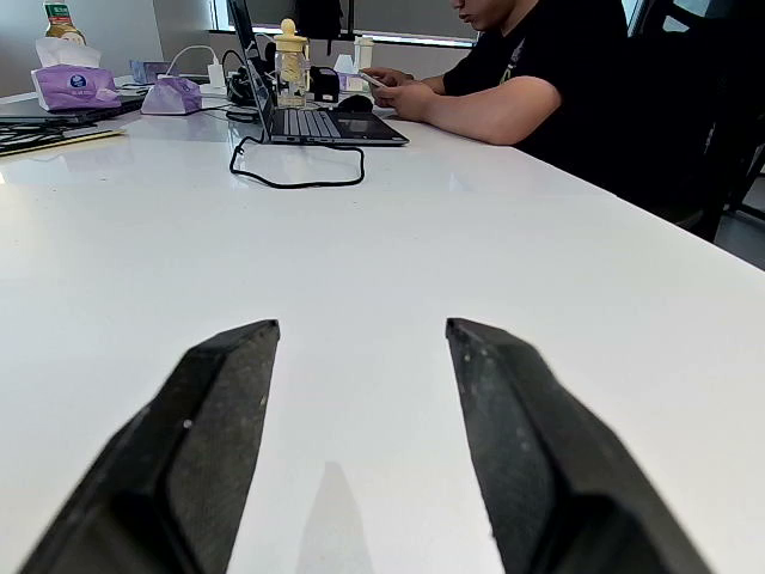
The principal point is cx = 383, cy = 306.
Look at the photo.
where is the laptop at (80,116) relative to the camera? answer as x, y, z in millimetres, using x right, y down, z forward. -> [-515, -336, 633]
